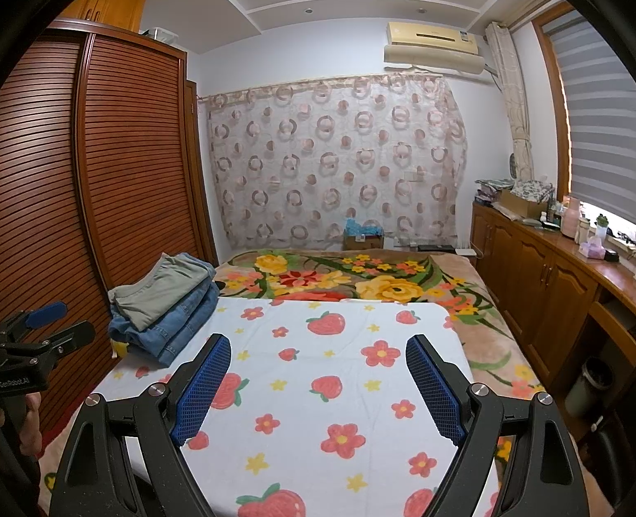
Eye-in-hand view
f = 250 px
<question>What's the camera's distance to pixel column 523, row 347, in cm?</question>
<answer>About 114.6 centimetres.</answer>
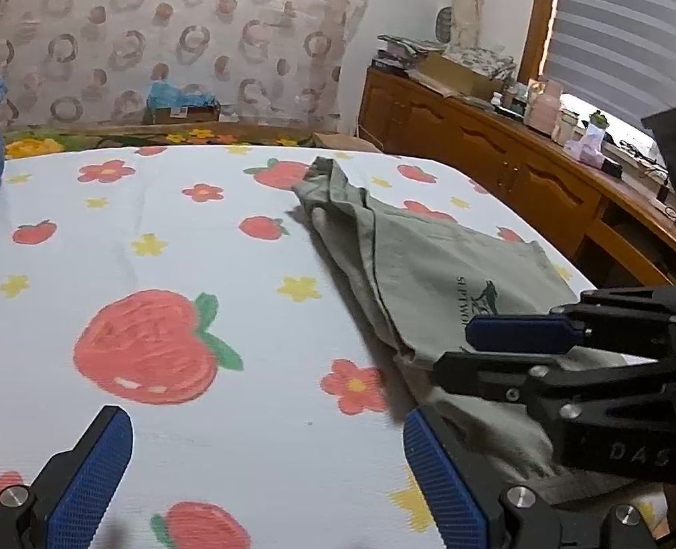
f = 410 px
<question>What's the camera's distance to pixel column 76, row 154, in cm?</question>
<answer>About 34.9 centimetres.</answer>
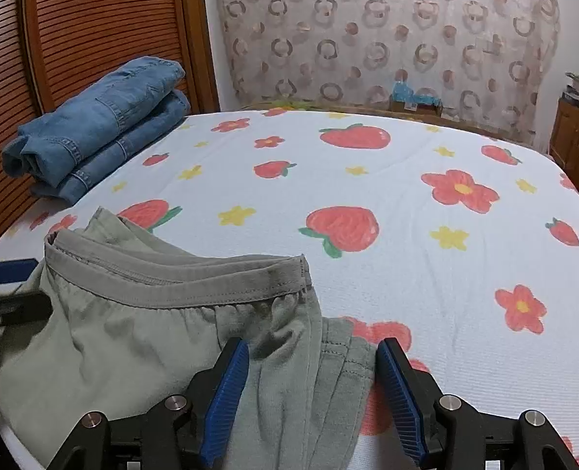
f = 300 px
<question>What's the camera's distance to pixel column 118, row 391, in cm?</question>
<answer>About 10.2 centimetres.</answer>
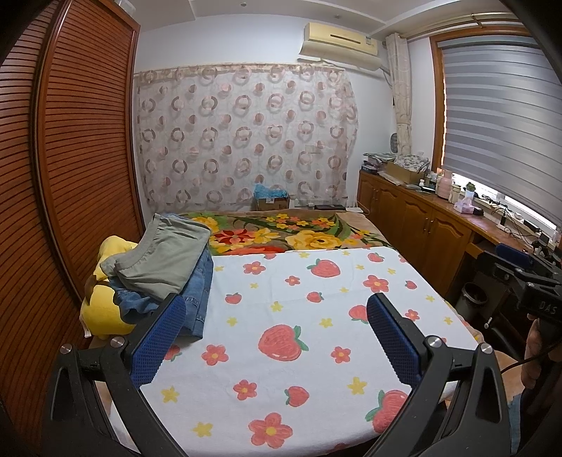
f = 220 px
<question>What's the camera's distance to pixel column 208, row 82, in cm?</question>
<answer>About 164.0 centimetres.</answer>
